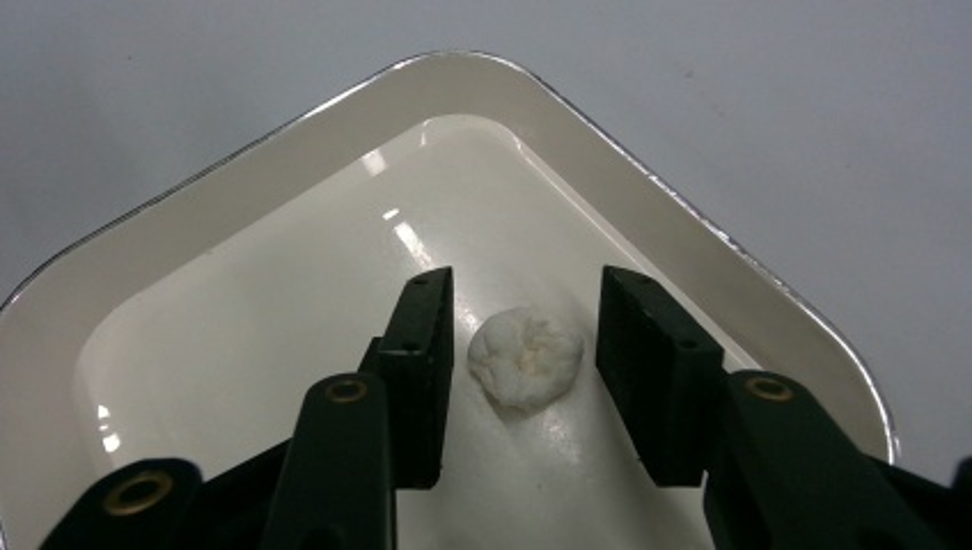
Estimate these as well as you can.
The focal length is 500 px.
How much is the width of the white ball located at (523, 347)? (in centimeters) 2.3 centimeters
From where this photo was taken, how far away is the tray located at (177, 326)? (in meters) 0.127 meters
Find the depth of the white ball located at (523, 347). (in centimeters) 10.7 centimeters
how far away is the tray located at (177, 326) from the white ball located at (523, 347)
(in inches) 3.5 inches
